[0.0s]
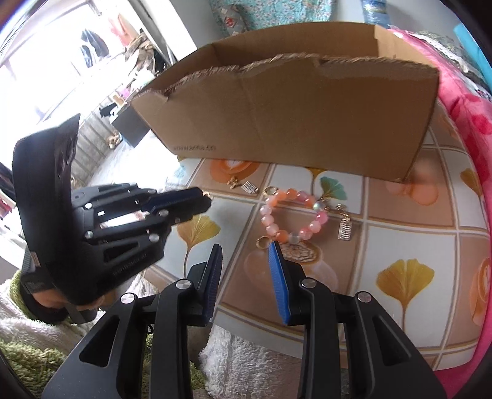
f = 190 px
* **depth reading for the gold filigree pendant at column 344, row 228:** 13 cm
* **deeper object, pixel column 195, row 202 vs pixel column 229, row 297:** pixel column 195, row 202
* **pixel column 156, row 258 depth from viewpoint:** 11 cm
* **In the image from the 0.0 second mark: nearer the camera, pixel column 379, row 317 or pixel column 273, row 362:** pixel column 379, row 317
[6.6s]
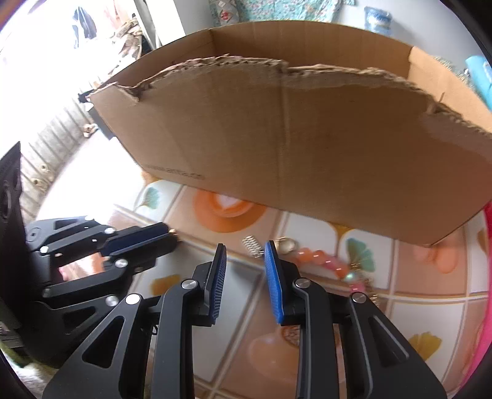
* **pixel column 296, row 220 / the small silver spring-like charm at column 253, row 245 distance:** 4 cm
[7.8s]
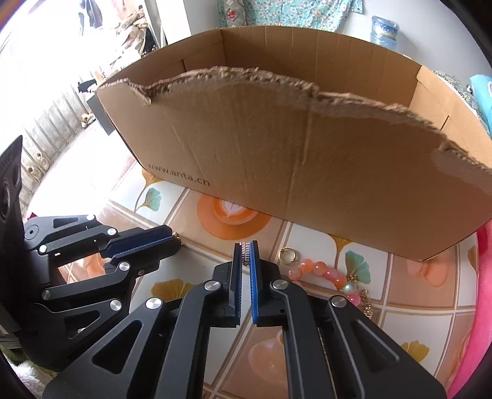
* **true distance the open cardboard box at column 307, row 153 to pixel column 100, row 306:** 13 cm
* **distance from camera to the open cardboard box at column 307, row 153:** 8 cm
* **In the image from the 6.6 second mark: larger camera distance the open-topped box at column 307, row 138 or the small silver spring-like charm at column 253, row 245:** the small silver spring-like charm
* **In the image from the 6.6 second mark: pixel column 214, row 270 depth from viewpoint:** 9 cm
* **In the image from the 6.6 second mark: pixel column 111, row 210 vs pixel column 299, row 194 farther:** pixel column 111, row 210
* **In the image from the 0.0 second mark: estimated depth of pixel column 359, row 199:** 14 cm
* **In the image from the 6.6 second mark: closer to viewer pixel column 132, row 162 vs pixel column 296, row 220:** pixel column 296, row 220
